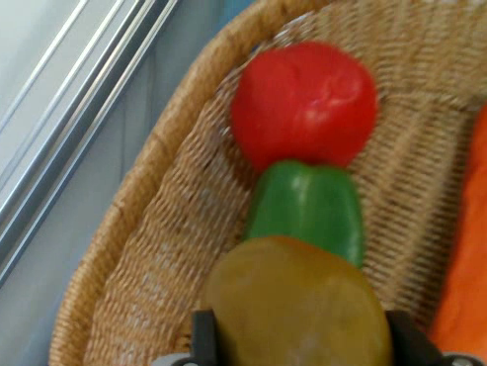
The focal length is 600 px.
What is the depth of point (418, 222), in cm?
32.9
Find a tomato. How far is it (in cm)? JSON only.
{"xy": [304, 104], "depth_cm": 28.2}
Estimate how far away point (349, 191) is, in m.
0.289
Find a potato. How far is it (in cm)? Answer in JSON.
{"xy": [302, 336], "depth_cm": 15.2}
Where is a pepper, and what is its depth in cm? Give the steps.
Pixel: (308, 207)
Edges: (253, 195), (362, 221)
Span in pixels = √((362 − 253)² + (221 − 195)²) = 112 px
Real span ≈ 5.4 cm
Distance = focal length × real span / span in pixels = 600 × 5.4 / 112 = 28.9 cm
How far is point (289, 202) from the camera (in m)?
0.287
